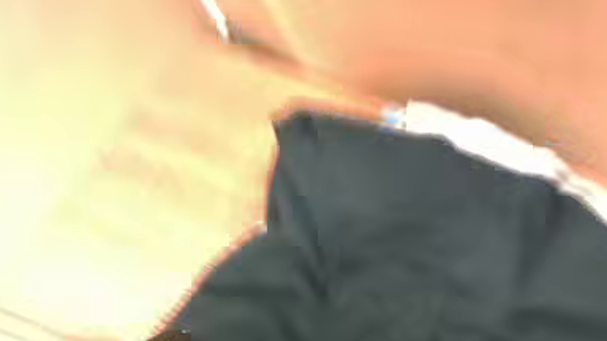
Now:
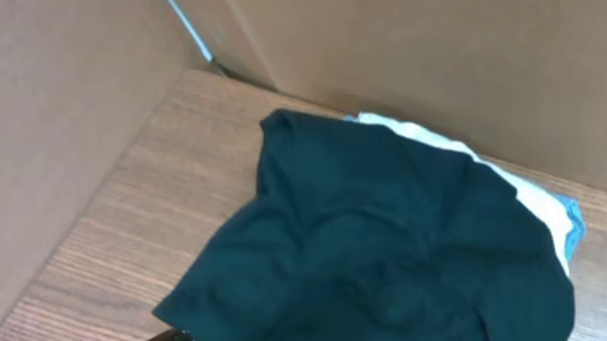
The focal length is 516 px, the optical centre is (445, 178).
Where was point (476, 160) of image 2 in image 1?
[564, 188]
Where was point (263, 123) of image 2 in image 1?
[278, 129]
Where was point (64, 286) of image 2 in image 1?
[24, 313]
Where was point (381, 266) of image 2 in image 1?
[432, 336]
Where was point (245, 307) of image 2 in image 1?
out of view
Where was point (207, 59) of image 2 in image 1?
[217, 33]
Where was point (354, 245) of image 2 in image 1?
[395, 303]
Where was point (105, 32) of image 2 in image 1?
out of view
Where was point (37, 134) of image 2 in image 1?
out of view
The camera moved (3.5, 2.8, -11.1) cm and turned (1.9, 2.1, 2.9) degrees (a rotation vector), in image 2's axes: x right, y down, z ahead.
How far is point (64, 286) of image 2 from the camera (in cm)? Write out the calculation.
Same point in image 1: (24, 313)
Lens distortion: too large to triangulate
Depth ≈ 47.2 cm
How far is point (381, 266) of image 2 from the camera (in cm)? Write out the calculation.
Same point in image 1: (432, 336)
Lens distortion: small
Corrected for the turn = (432, 336) rotated by (-1.9, -2.1, -2.9) degrees = (421, 356)
Shift in y = 356 - 266 = 90 px
Pixels from centre = 356 - 178 = 178 px
Depth = (focal length * move down - pixels from centre * move ahead) / shift = (516 * 2.8 - 178 * (-11.1)) / 90 = (1444.8 - (-1975.8)) / 90 = 3420.6 / 90 = 38.0 cm
